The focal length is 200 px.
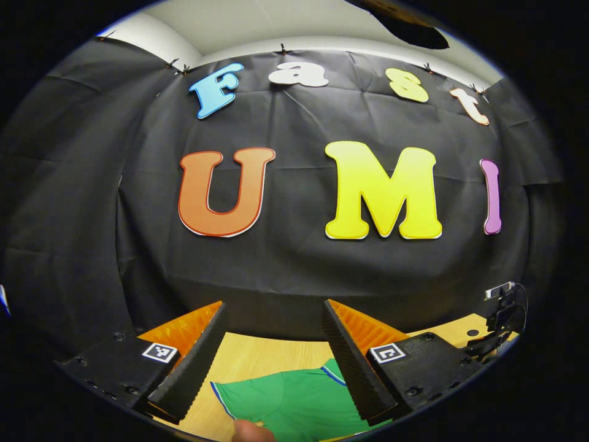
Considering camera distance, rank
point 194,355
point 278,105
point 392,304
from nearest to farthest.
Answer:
point 194,355 → point 392,304 → point 278,105

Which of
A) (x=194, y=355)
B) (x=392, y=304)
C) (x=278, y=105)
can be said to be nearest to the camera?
(x=194, y=355)

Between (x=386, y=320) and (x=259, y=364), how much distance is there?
36.8 centimetres

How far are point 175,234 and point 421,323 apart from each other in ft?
2.79

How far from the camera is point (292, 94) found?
62.8cm

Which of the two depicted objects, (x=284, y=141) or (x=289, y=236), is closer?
(x=289, y=236)

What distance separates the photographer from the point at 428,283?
0.45 m

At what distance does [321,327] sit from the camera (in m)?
0.46

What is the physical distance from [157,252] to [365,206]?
0.64m

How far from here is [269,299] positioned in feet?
1.54

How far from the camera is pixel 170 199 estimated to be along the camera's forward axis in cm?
55.8

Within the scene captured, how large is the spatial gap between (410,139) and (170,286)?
993mm

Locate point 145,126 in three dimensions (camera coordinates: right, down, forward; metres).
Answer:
(-0.596, -0.448, 0.534)

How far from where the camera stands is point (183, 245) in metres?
0.52

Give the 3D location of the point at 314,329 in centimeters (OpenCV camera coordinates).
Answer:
(6.1, 33.4, 45.9)

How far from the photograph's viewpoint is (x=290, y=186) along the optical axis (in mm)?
545

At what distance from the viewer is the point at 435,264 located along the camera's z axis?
1.499 ft

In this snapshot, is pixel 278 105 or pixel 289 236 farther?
pixel 278 105

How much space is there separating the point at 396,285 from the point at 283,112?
0.74m

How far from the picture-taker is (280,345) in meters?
0.43

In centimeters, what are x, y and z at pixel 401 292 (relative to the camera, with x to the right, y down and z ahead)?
(30.0, 22.1, 45.2)

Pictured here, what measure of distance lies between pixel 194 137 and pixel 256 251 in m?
0.55

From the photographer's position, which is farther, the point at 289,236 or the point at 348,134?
the point at 348,134
